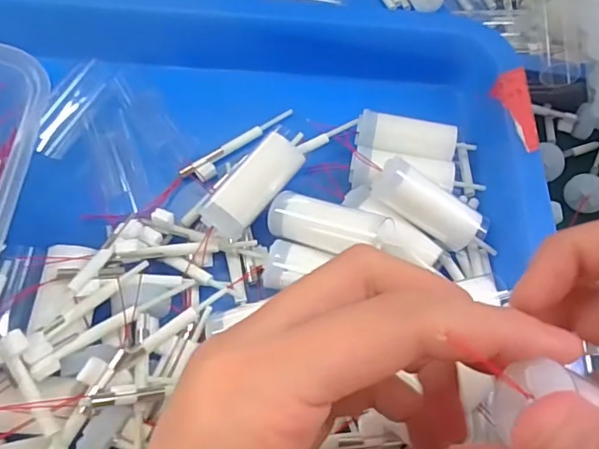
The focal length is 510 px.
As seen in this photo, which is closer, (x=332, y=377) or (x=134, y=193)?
(x=332, y=377)

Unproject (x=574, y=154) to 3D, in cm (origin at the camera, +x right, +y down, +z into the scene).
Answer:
(15.7, -4.0, 26.9)

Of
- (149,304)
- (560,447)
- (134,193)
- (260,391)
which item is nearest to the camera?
(560,447)

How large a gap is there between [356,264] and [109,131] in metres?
0.162

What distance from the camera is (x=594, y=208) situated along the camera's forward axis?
249 millimetres

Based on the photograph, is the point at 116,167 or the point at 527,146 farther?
the point at 116,167

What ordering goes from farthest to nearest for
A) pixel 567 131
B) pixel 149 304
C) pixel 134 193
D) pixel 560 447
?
pixel 567 131 > pixel 134 193 > pixel 149 304 > pixel 560 447

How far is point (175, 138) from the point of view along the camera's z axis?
10.00 inches

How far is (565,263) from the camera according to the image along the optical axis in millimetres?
123

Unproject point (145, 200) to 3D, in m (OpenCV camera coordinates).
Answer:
(-0.068, -0.011, 0.242)

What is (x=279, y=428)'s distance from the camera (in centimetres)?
10.0

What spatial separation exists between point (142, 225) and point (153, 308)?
1.44 inches

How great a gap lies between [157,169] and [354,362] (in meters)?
0.172

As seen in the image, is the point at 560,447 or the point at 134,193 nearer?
the point at 560,447

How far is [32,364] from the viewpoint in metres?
0.193

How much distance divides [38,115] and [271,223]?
4.70 inches

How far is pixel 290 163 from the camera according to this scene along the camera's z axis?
8.82 inches

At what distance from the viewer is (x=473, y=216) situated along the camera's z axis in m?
0.212

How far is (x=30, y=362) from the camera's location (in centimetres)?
19.3

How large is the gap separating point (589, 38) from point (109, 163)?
24.8 centimetres

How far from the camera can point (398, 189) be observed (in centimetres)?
21.1

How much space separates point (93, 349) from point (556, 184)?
0.232 m

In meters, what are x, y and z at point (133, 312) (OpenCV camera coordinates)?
(-0.062, 0.033, 0.207)
